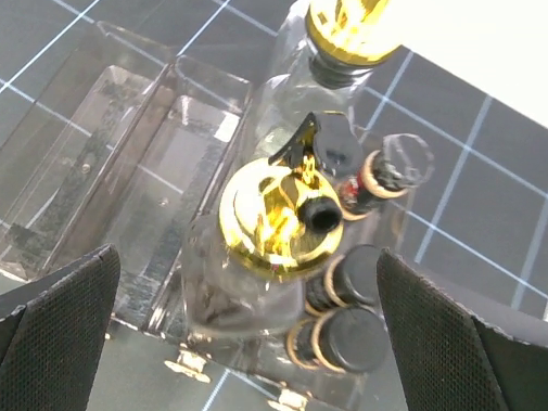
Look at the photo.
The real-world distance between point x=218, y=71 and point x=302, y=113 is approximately 10.6 inches.
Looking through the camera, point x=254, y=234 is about 4.3 inches away.
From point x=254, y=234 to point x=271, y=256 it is 0.3 inches.
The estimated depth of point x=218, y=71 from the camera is 17.2 inches.
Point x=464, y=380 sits 3.5 inches from the camera.
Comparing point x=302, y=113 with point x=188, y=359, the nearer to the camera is point x=302, y=113.
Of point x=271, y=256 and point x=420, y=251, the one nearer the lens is point x=271, y=256.
